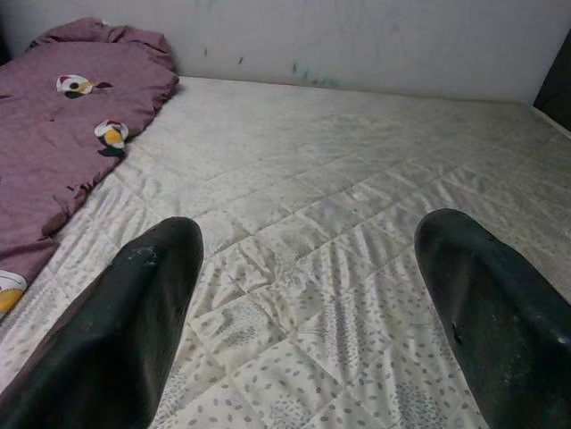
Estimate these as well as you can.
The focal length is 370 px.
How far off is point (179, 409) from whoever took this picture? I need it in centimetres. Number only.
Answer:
39.5
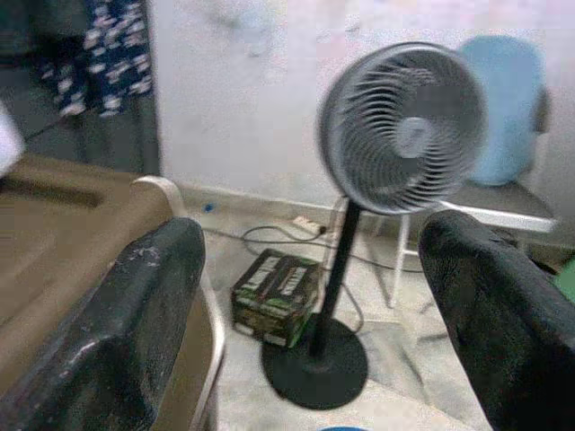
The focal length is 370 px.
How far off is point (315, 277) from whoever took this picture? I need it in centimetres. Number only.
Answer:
102.8
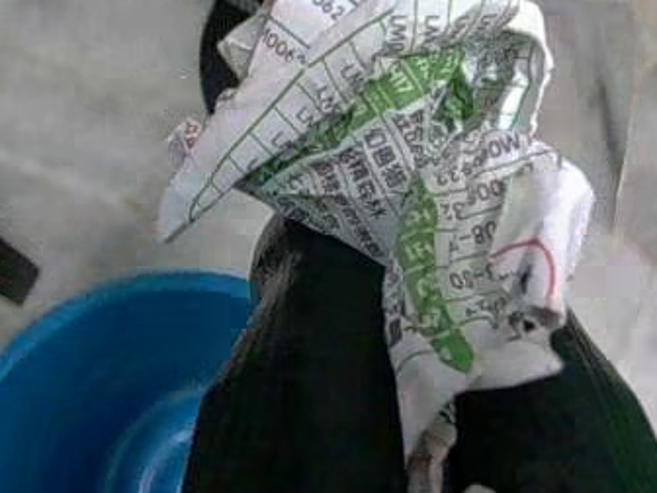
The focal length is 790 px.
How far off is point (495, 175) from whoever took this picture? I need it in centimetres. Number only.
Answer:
6.7
